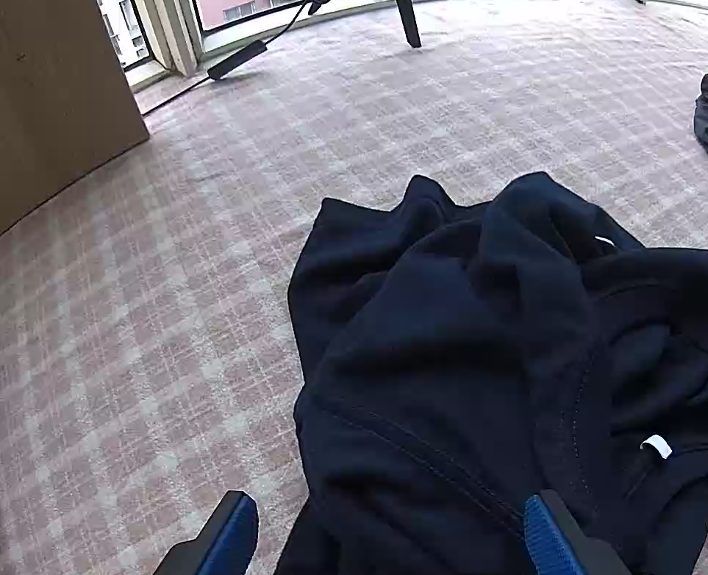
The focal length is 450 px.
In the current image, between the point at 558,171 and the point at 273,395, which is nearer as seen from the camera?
the point at 273,395

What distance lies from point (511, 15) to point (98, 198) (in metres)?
0.567

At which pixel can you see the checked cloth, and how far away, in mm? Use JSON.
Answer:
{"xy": [142, 318], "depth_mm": 284}

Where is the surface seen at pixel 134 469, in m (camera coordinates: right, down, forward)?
(-0.130, 0.099, 0.226)

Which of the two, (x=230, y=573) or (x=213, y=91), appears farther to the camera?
(x=213, y=91)

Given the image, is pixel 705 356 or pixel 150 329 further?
pixel 150 329

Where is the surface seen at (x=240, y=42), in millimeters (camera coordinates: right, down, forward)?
(-148, -320, 509)

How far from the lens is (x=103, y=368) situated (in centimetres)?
26.6

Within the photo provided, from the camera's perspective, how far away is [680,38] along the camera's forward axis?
54.6cm

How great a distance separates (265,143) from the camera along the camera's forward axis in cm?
37.7

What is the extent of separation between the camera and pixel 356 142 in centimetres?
36.5

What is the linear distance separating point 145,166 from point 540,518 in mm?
416

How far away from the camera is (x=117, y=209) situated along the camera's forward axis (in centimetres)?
35.3

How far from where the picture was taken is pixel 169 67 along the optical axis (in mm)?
488

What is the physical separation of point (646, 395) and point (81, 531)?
0.331m

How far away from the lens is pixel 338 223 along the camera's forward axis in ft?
0.990

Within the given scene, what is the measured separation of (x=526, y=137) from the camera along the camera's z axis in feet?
1.182

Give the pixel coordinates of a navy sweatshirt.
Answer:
(459, 392)

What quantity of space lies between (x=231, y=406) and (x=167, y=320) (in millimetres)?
81
